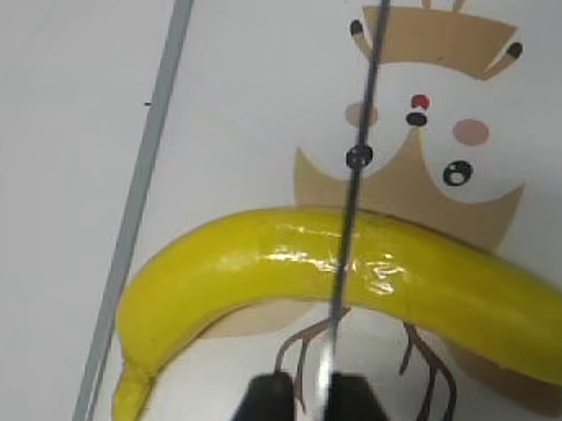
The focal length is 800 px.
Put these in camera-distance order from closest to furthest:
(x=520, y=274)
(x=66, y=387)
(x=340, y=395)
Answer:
(x=340, y=395), (x=520, y=274), (x=66, y=387)

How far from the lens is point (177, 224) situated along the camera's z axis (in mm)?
324

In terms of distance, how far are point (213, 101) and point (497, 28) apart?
4.54 inches

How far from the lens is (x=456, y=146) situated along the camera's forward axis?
1.010ft

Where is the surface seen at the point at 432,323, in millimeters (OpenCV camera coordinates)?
(52, 39, 272)

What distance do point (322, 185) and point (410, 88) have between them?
0.051 m

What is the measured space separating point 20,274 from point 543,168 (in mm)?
214

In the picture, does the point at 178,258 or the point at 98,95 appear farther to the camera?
the point at 98,95

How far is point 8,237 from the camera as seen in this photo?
1.114ft

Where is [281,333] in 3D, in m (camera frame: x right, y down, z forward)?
(0.000, 0.048, 0.311)

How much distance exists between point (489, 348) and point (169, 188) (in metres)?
0.140

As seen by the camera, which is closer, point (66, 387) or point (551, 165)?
point (551, 165)

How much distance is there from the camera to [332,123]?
31.7cm

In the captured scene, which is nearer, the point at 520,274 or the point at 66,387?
the point at 520,274

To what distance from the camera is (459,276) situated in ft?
0.899

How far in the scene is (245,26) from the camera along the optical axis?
32.9cm

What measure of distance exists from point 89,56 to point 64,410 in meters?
0.147

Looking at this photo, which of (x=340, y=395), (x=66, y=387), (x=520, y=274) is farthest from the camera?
(x=66, y=387)

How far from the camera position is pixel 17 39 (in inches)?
13.78

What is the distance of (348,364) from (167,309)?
2.86 inches

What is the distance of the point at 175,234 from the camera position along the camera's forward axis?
32.4cm

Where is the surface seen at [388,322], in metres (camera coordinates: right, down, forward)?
(0.041, 0.043, 0.305)

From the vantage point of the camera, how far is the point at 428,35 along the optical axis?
1.034 ft
